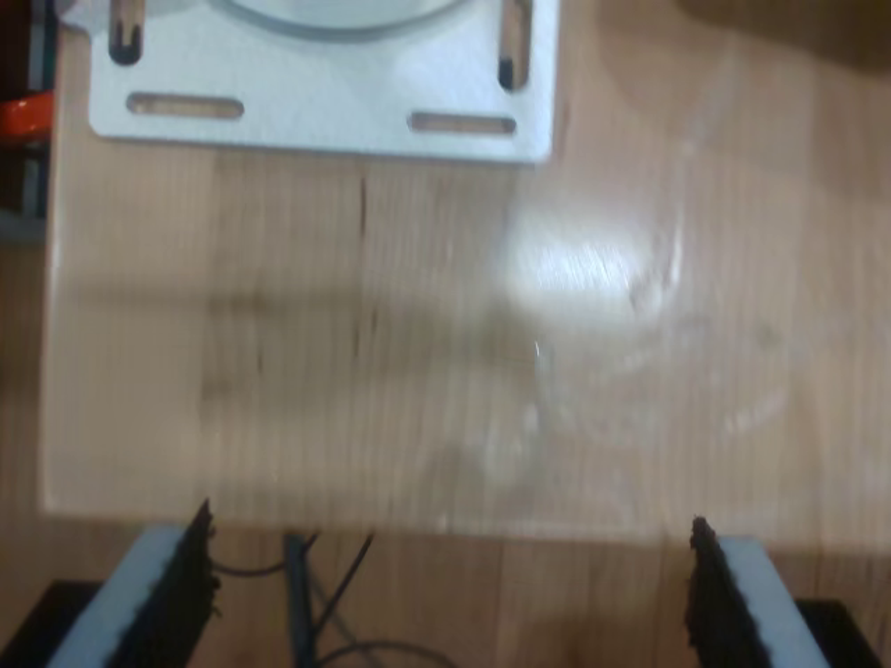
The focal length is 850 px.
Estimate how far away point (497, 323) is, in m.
0.250
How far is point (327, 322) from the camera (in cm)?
24.4
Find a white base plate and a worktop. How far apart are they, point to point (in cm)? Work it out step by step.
White base plate: pixel (322, 84), depth ≈ 23.5 cm
Worktop: pixel (419, 350), depth ≈ 24.8 cm
Difference across the image ≈ 7.8 cm
Depth difference = 24.8 - 23.5 = 1.3 cm
Straight-line distance = √(difference across the image² + depth difference²) = √(7.8² + 1.3²) = 7.9 cm
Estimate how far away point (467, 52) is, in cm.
23.9
